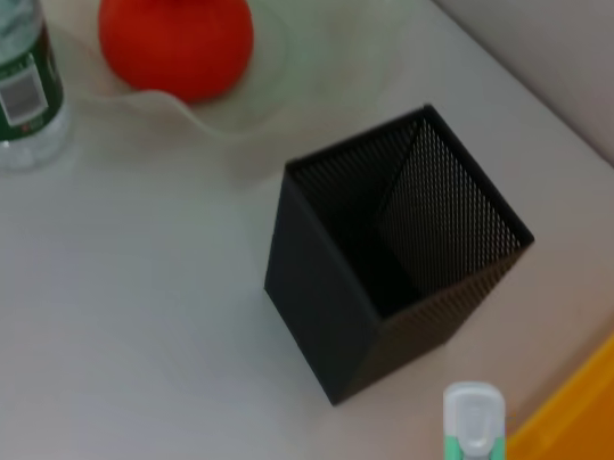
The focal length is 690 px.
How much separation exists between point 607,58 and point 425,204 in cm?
16.4

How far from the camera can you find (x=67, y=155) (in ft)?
1.241

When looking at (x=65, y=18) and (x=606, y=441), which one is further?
(x=65, y=18)

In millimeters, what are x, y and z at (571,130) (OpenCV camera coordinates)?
(167, -63, 438)

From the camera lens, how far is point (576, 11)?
0.393m

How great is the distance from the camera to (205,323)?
1.124 ft

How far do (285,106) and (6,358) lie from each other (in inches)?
8.03

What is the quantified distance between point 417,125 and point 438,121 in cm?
1.0

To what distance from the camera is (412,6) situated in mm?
470

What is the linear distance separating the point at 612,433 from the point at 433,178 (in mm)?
158

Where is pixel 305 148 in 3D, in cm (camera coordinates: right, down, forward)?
(-0.1, -4.8, 40.2)

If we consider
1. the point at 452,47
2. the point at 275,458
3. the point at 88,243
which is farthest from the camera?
the point at 452,47

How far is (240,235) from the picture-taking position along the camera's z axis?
0.369m

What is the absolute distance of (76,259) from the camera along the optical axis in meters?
0.350

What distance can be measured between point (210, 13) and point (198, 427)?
0.697 feet

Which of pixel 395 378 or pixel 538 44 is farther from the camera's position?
pixel 538 44

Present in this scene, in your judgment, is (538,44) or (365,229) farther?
(538,44)

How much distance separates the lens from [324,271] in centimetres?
26.6

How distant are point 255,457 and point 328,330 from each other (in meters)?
0.073

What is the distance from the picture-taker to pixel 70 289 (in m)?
0.341

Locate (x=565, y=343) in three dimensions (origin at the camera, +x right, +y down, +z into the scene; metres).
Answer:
(0.136, 0.059, 0.366)

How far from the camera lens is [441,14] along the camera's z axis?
470 millimetres

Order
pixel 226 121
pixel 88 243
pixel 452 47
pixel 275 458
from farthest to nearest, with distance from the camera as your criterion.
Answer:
pixel 452 47, pixel 226 121, pixel 88 243, pixel 275 458
